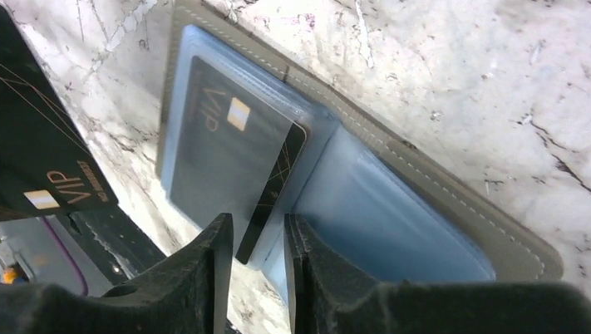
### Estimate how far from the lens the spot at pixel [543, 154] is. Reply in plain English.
The spot at pixel [543, 154] sits 0.095 m from the camera.

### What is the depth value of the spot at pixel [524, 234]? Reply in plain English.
Along the camera's viewing axis, the spot at pixel [524, 234] is 0.102 m out.

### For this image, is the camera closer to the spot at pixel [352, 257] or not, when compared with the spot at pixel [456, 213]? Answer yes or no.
no

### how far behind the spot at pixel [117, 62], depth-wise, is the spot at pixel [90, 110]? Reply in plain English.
With the spot at pixel [117, 62] set to zero depth, the spot at pixel [90, 110] sits at 0.046 m.

